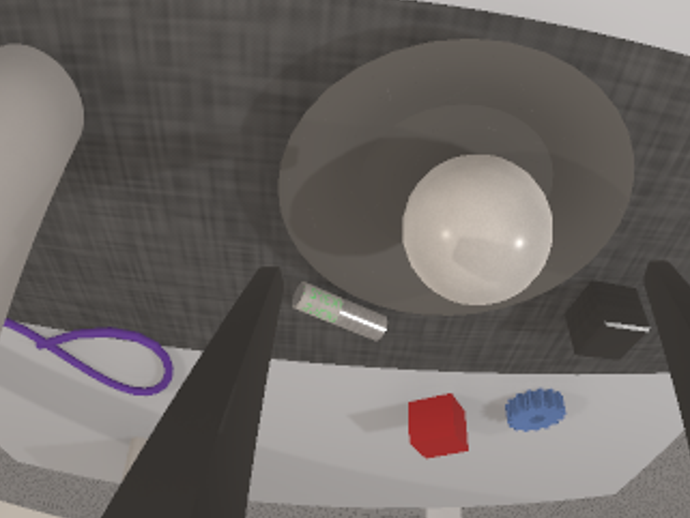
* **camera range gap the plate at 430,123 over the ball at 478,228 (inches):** 1.1
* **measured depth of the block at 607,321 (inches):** 9.7
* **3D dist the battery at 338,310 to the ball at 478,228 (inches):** 4.7
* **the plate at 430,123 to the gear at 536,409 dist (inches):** 9.2
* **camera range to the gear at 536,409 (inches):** 13.6
